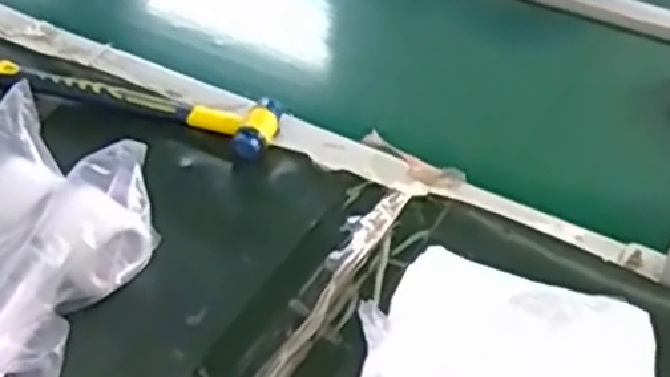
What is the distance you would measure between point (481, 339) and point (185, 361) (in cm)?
18.3

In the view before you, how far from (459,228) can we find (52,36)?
0.43 meters

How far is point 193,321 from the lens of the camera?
0.61m

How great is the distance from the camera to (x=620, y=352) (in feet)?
1.74

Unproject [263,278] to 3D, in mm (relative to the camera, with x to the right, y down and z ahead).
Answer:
(-48, 61, 633)

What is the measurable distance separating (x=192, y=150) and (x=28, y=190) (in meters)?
0.14

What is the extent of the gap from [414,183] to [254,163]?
0.12 m

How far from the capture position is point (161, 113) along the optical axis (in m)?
0.74

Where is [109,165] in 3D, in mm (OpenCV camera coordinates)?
(-148, -15, 609)

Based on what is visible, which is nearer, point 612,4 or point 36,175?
point 36,175

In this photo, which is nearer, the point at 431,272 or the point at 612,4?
the point at 431,272

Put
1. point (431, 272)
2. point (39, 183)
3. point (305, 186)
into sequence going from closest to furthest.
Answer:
point (431, 272) < point (39, 183) < point (305, 186)

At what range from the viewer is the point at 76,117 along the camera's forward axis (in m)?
0.76

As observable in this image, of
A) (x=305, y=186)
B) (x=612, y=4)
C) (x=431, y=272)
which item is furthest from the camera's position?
(x=612, y=4)

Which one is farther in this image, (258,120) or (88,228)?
(258,120)

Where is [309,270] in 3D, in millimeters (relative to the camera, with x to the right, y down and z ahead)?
(-18, 55, 636)

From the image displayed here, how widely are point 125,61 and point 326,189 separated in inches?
9.64

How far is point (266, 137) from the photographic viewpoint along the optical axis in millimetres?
724

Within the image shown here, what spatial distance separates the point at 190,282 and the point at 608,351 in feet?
0.89

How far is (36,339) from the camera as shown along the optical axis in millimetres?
575

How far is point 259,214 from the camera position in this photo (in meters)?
0.68

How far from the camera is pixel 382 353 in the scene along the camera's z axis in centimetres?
51.4

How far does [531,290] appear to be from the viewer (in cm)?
55.4
